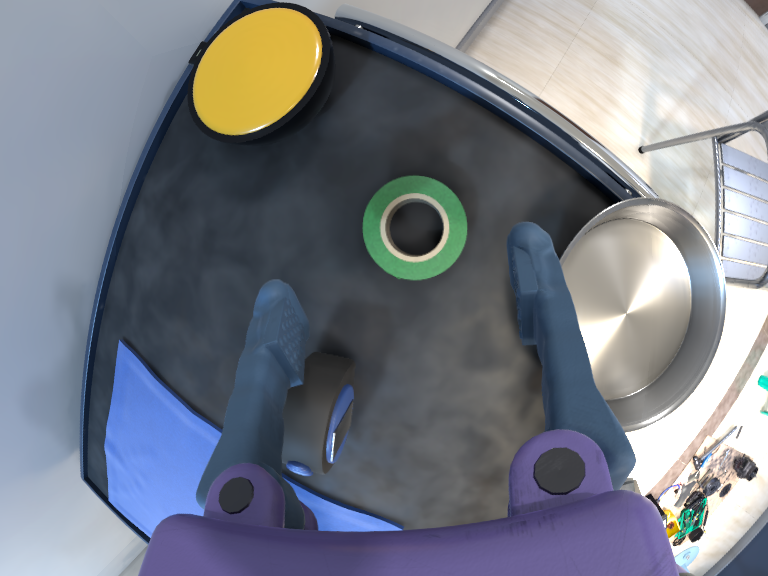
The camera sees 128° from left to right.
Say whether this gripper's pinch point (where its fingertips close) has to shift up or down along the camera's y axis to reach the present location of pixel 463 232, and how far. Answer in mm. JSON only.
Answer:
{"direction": "up", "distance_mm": 30}

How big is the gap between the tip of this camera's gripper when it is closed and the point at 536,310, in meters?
0.059

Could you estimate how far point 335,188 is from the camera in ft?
0.726

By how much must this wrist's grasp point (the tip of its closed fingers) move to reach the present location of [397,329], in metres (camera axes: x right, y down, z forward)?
(0.002, 0.030, 0.093)

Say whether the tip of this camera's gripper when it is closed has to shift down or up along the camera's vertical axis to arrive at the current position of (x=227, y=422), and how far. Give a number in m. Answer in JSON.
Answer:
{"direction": "down", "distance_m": 0.039}

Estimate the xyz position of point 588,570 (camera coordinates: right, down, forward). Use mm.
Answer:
(24, 33, 25)

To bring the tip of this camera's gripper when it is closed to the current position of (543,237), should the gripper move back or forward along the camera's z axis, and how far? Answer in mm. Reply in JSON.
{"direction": "back", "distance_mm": 26}

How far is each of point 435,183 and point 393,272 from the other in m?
0.059

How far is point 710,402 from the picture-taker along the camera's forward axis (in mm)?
1048

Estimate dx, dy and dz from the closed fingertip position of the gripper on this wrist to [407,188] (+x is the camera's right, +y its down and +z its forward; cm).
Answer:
(0.7, -5.6, 6.0)

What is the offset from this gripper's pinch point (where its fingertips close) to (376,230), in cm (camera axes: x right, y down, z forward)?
(-1.1, -3.2, 6.7)

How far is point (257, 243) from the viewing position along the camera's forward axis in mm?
235

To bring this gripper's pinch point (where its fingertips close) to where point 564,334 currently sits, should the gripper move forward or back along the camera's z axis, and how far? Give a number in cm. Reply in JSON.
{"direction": "back", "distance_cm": 5.9}

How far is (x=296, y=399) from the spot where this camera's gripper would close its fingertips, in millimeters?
99

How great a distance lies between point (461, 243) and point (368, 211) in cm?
5.8

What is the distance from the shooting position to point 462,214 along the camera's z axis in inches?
7.61

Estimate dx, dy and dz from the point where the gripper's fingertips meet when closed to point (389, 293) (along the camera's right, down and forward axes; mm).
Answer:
(-3, 6, 90)

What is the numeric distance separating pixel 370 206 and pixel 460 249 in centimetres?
5.9

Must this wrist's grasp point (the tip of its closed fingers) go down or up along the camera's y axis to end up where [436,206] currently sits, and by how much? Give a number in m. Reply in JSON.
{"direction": "up", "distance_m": 0.045}

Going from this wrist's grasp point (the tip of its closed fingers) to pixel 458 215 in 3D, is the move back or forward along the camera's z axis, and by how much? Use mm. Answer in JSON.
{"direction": "forward", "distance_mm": 58}
